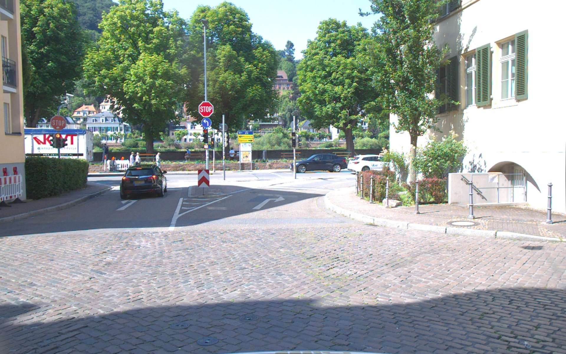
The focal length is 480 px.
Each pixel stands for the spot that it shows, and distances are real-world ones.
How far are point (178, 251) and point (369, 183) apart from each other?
9738 millimetres

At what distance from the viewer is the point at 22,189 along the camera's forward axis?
18.7 meters

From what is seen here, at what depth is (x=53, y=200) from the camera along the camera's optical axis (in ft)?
61.9

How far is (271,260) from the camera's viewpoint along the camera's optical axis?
7.53 meters

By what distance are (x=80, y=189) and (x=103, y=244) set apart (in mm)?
17796

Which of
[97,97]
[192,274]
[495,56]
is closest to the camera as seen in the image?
[192,274]

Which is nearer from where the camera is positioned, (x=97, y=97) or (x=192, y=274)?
(x=192, y=274)

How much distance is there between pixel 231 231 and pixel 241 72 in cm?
3791

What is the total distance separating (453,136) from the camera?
52.0 feet

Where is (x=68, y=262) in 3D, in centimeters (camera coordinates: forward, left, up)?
(746, 343, -133)

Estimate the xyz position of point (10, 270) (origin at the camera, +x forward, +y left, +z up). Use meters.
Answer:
(7.04, 4.11, -1.35)

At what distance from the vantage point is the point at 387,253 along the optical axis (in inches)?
311

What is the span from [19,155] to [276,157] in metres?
34.0

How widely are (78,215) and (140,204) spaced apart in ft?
10.7

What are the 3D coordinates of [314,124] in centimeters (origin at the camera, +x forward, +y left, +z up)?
(5804, -335, 580)

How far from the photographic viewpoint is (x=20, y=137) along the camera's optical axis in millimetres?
19304

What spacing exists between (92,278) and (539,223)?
9.22 meters

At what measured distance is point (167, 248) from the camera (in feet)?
28.3

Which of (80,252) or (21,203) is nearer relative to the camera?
(80,252)

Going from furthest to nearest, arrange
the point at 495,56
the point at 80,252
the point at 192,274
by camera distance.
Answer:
the point at 495,56 → the point at 80,252 → the point at 192,274

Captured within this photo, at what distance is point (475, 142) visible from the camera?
16.1m

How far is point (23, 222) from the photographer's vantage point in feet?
44.1
